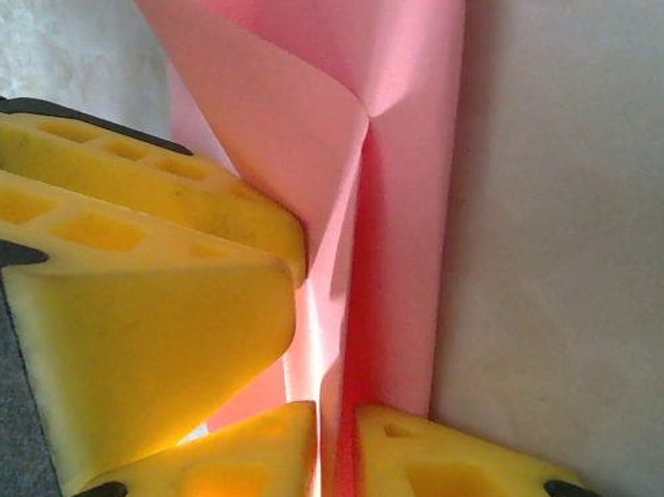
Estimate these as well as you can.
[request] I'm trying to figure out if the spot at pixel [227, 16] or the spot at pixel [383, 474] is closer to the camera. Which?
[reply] The spot at pixel [383, 474].
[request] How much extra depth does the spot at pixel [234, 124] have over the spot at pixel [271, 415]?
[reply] 2.5 cm.
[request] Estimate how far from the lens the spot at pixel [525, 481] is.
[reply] 6.5 cm.
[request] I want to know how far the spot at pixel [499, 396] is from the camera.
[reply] 7.5 cm.
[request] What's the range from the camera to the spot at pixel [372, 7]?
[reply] 7.8 cm.
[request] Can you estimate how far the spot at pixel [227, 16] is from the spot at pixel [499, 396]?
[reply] 8.8 cm.
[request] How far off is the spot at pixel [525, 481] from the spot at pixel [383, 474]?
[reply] 1.7 cm.
